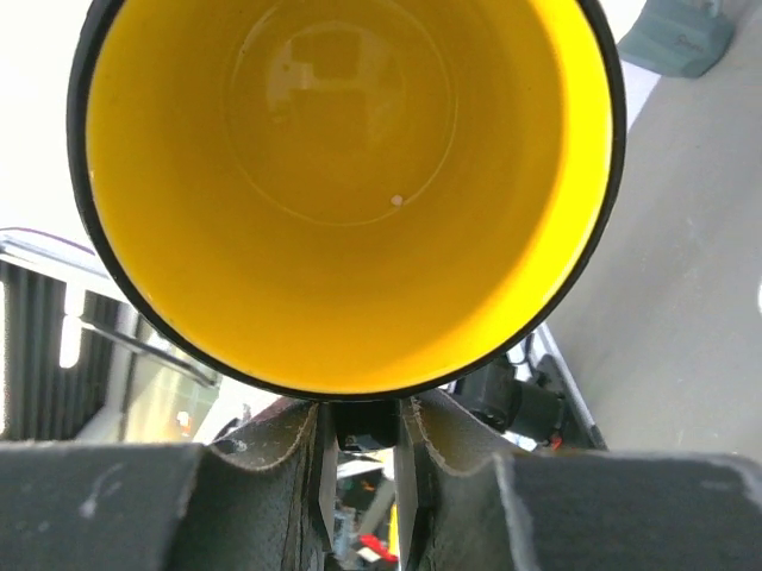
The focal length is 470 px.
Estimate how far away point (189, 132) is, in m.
0.105
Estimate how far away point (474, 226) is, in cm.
12.1
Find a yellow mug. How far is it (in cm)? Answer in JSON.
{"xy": [342, 195], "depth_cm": 13.6}
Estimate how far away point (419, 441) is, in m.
0.076
